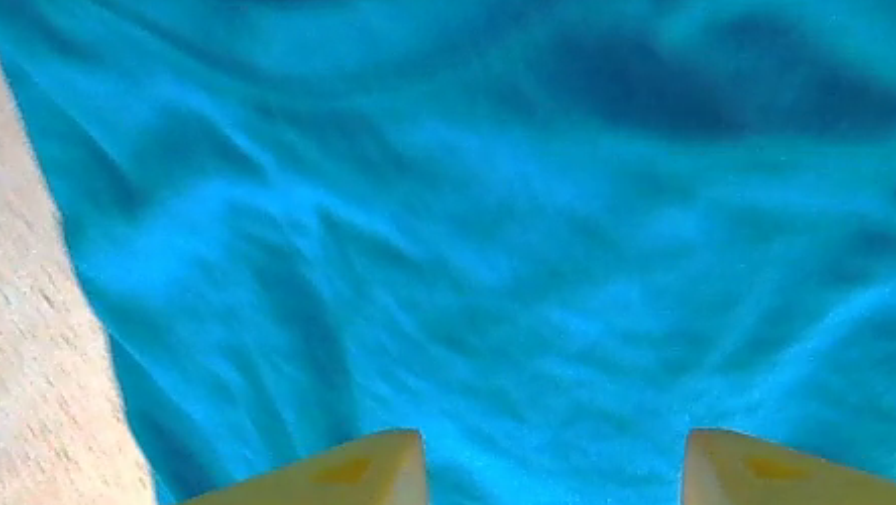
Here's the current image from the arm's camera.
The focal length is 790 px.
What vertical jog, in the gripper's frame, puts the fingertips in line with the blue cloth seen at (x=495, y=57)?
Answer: 36 millimeters up
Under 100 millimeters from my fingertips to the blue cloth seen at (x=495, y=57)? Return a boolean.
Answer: true
